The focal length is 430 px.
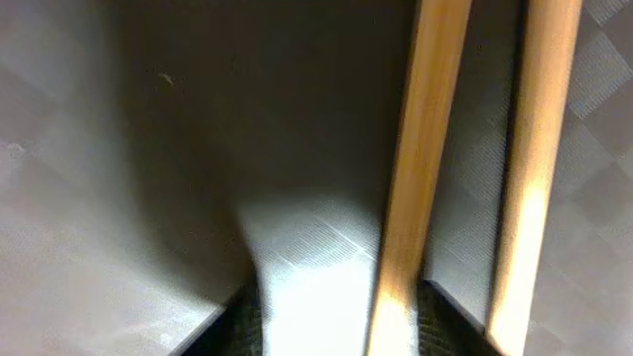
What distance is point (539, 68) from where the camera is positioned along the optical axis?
74 mm

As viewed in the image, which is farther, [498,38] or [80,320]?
[80,320]

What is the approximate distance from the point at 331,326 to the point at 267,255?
25 mm

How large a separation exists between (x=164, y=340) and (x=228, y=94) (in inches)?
2.47

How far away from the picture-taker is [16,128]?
0.08 m

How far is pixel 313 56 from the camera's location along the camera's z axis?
74mm

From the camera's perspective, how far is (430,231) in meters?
0.09

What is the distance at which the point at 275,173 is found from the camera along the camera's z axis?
84mm

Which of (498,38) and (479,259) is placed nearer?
(498,38)

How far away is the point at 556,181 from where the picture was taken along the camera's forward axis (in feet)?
0.29

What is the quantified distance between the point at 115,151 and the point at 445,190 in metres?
0.07

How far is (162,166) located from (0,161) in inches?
1.18

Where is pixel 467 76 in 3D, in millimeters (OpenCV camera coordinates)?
(28, -19, 77)

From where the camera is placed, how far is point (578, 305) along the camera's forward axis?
0.337 feet

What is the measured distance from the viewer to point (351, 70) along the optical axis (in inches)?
2.97

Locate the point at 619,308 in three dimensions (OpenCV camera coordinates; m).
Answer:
(0.076, 0.033, 0.104)

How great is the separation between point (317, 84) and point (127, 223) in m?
0.05

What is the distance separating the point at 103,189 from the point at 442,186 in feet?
0.22

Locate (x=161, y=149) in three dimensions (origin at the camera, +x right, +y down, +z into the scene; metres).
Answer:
(-0.029, -0.005, 0.081)

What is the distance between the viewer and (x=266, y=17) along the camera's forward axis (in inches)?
2.80
